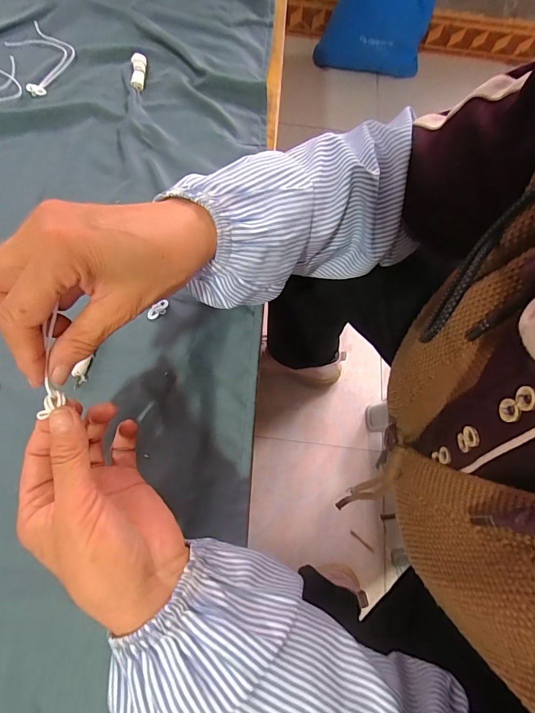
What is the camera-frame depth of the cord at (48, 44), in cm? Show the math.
Opposite edges: (4, 41), (53, 82)
Real size across the line of sight ≈ 9.1 cm
Apparent size = √((53 - 4)² + (82 - 41)²) = 64 px
Focal length ≈ 370 px
Distance = focal length · real size / apparent size = 370 · 9.1 / 64 = 52.6 cm
